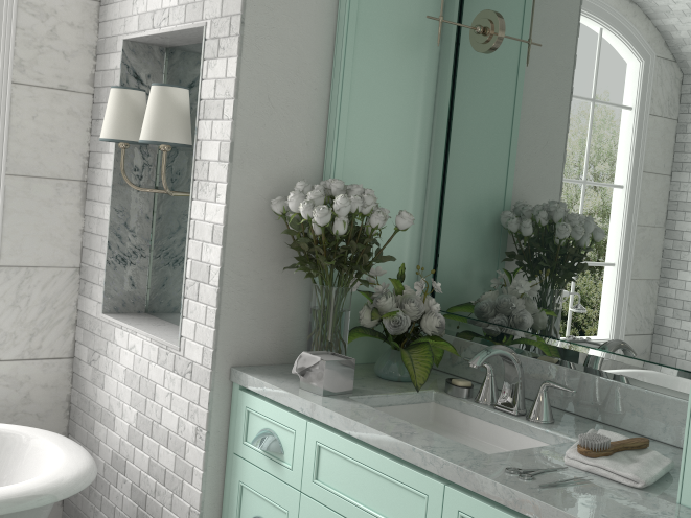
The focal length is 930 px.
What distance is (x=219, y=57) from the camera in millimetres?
3036

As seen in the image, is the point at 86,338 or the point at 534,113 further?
the point at 86,338

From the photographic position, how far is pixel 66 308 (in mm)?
3959

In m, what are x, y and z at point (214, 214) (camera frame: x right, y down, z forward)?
(-0.42, -0.14, 3.02)

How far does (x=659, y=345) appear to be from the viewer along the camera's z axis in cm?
256

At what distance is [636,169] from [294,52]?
1.17m

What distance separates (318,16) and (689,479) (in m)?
1.89

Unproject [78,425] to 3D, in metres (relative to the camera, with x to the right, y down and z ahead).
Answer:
(-1.11, 0.69, 3.94)

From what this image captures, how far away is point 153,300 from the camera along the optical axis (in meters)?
3.81

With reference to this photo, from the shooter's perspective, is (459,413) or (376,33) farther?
(376,33)

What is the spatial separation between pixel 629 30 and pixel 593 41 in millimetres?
134

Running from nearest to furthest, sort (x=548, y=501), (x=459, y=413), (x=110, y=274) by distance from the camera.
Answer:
(x=548, y=501)
(x=459, y=413)
(x=110, y=274)

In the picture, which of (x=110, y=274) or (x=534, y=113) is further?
(x=110, y=274)

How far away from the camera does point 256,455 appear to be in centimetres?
292

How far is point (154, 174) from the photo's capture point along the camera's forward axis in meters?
3.81

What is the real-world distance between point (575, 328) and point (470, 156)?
74 centimetres

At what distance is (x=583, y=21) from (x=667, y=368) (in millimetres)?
1085

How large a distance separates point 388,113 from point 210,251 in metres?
0.78

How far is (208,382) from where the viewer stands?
3.02 m

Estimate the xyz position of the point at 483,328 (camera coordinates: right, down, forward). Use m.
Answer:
(0.47, 0.23, 3.11)

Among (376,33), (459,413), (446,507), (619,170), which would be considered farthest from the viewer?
(376,33)

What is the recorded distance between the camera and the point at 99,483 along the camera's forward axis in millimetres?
3729

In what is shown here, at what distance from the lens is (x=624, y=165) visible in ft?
8.77
